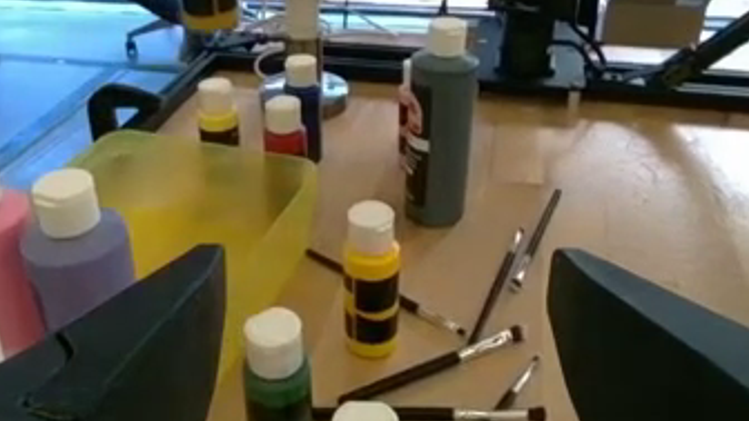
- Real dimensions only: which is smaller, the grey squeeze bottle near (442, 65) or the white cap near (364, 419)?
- The white cap.
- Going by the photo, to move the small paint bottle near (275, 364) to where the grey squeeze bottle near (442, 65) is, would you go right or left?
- Right.
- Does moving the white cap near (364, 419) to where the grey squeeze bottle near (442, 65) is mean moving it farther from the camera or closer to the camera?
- Farther.
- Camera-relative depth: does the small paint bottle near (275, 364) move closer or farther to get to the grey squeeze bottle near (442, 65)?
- Farther.
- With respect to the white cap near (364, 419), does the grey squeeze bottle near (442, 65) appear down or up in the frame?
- Up.
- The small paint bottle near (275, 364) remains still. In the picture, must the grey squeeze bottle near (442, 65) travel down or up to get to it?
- Down.
